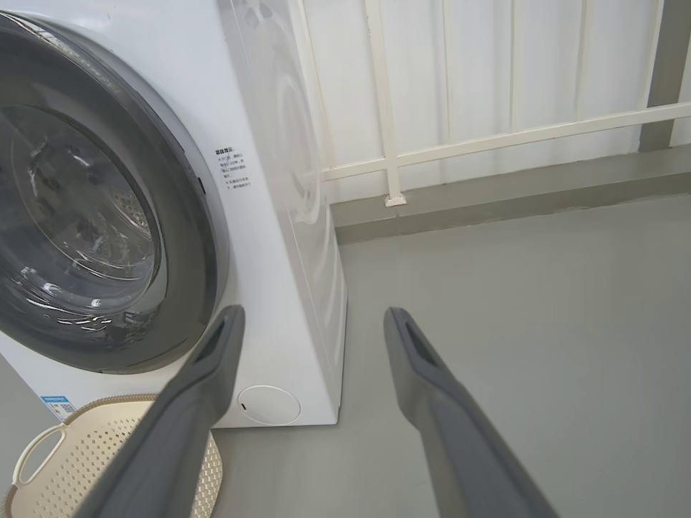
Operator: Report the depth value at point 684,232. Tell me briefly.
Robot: About 91.9 centimetres.
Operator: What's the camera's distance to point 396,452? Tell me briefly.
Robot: Around 53.4 centimetres.
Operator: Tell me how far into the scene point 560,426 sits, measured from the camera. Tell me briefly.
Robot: 53.1 centimetres or so.
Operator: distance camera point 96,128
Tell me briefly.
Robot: Looks like 33.4 centimetres.
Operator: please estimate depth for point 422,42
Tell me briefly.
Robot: About 103.2 centimetres.
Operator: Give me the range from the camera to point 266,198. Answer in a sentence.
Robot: It's 39.0 centimetres away.
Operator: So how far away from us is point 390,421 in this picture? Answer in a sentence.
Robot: That's 58.5 centimetres.
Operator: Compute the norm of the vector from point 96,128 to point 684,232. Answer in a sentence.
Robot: It comes to 123.4 centimetres.
